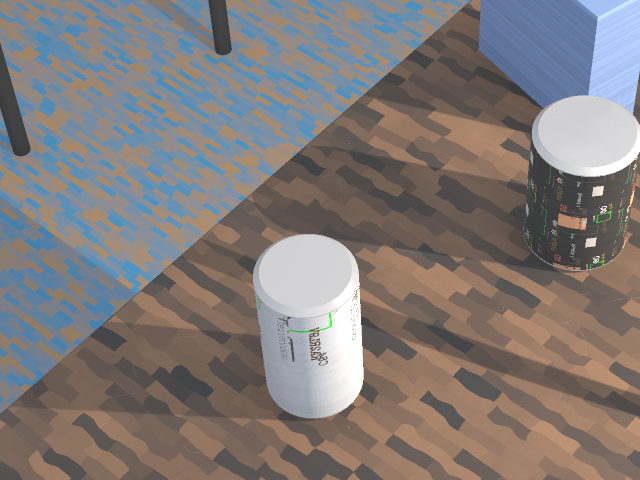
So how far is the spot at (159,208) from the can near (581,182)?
1409 mm.
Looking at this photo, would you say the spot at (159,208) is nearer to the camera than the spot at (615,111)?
No.
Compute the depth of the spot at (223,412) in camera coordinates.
1038 mm.
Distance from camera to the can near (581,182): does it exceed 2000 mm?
No.
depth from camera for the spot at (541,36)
1149 mm.
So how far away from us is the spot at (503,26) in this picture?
1191 mm.
